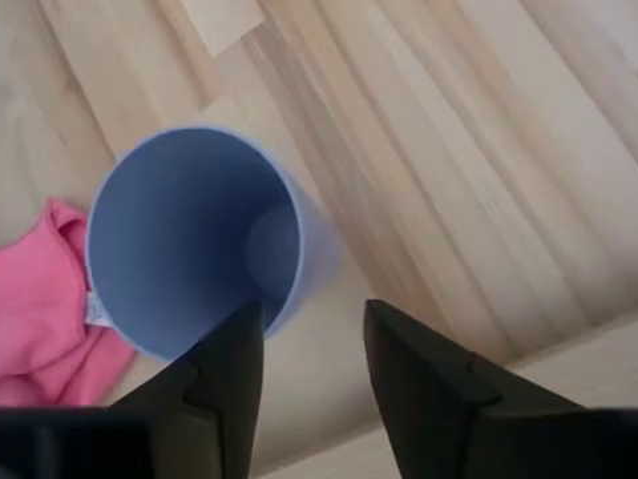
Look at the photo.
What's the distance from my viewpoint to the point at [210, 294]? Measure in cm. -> ~19.9 cm.
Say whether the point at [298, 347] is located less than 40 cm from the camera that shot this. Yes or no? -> Yes.
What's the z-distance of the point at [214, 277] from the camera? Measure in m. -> ~0.212 m.
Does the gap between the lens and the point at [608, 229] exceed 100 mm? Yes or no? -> Yes.
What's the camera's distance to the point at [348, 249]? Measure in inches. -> ~9.9 in.
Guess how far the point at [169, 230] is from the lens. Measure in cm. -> ~17.6 cm.
